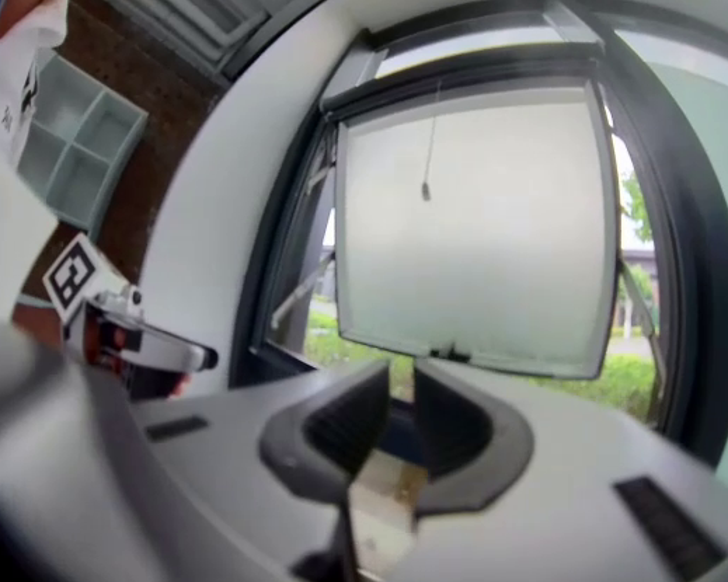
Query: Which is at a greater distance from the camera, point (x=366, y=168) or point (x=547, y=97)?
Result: point (x=366, y=168)
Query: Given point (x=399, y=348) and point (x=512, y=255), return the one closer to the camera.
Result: point (x=512, y=255)
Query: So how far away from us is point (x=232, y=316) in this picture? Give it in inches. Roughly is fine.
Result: 21 inches
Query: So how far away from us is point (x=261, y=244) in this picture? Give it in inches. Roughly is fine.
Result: 22 inches
